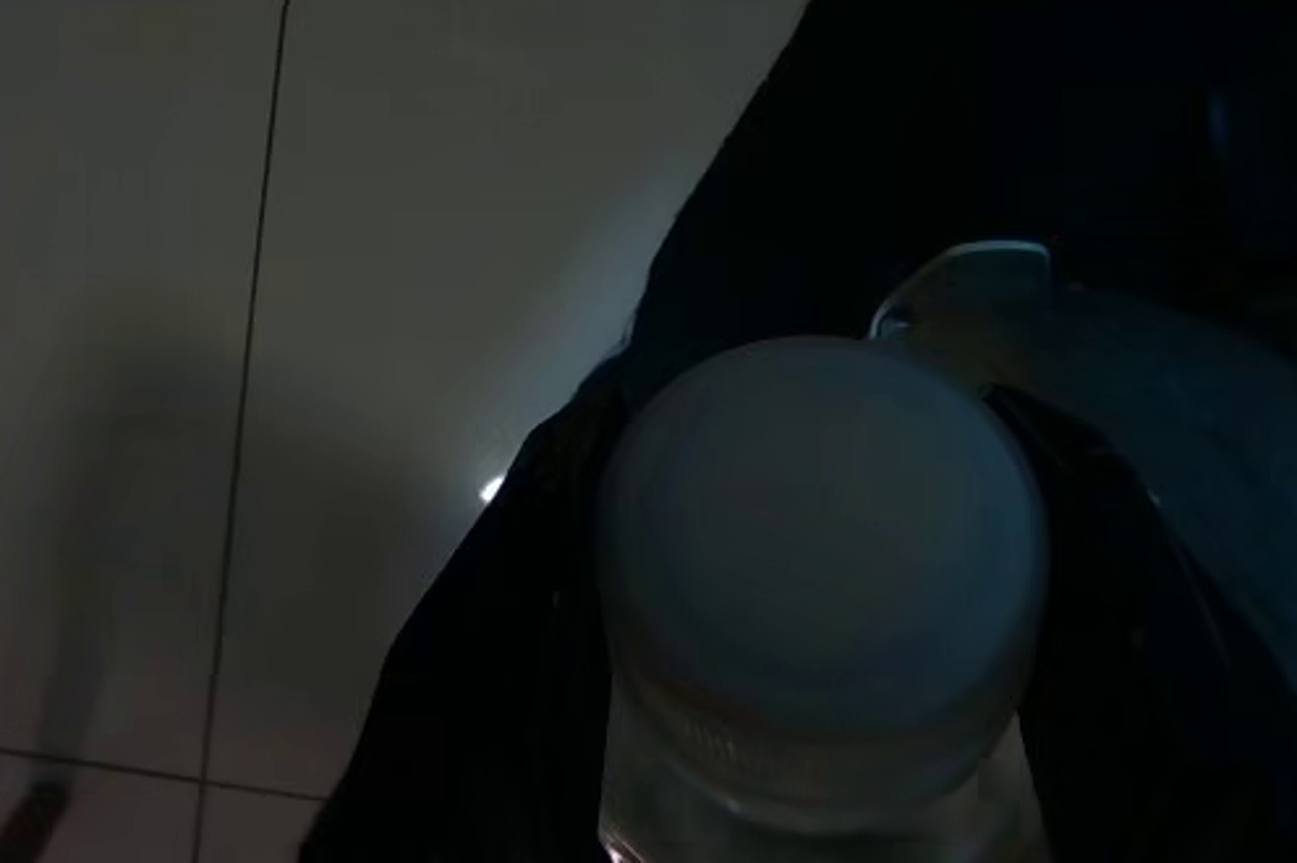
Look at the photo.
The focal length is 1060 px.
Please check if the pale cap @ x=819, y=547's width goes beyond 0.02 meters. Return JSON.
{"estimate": true}

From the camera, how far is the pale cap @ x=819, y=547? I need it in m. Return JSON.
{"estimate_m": 0.081}

